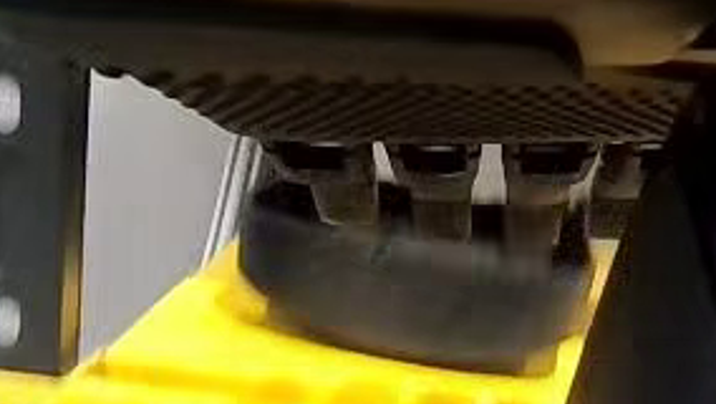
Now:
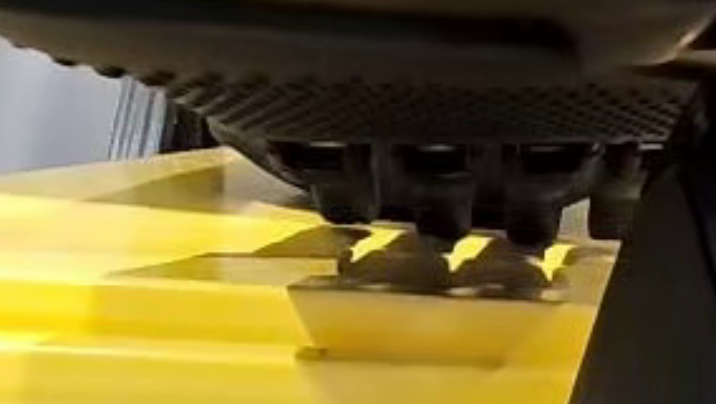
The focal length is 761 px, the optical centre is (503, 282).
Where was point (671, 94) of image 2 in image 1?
on the gripper
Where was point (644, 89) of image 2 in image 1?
on the gripper
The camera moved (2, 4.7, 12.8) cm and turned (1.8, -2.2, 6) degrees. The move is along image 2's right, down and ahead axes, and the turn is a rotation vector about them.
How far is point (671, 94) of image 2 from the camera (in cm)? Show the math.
Match in image 1: it moves with the camera, so can't triangulate
Depth ≈ 7.3 cm
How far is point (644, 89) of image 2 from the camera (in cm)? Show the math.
Match in image 1: it moves with the camera, so can't triangulate
Depth ≈ 7.2 cm
